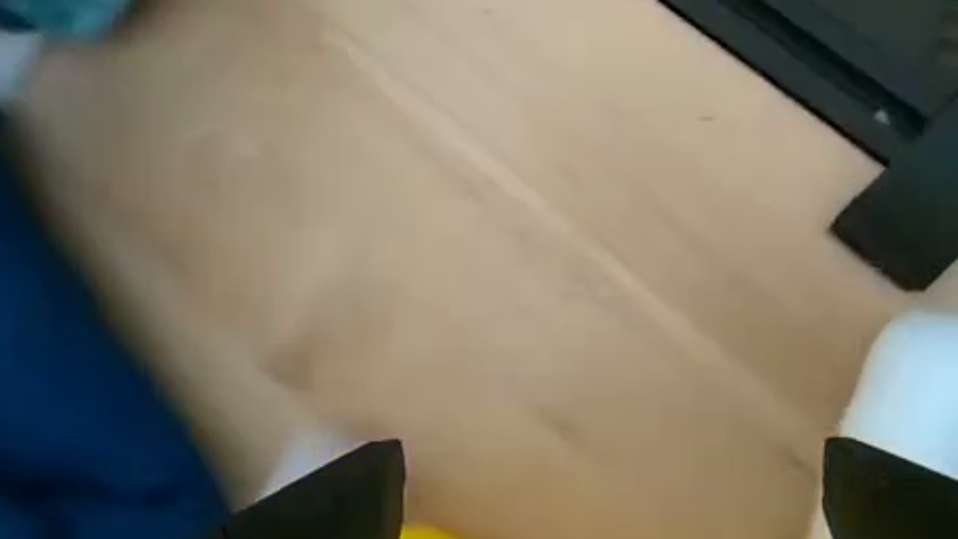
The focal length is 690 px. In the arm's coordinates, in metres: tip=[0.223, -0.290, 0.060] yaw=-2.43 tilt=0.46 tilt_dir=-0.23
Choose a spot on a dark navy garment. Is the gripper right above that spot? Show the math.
Dark navy garment: at (45, 482)
Going straight down, the gripper lands at: (672, 434)
Error right in the picture ≈ -0.166 m
Error up in the picture ≈ -0.014 m
Picture right, in the arm's axes = (cos(yaw), sin(yaw)) = (cos(-2.43), sin(-2.43)) = (-0.757, -0.653)
Picture up, in the arm's axes = (-sin(yaw), cos(yaw)) = (0.653, -0.757)
Move = error right · picture right + error up · picture up = -0.166 · (-0.757, -0.653) + (-0.014) · (0.653, -0.757) = (0.117, 0.119) m
Target = tip + move = (0.223, -0.290) + (0.117, 0.119) = (0.340, -0.171) m
Length of the move = √(0.117² + 0.119²) = 0.167 m
Lined up (within 0.02 m)? 0.167 ≥ 0.02, so no
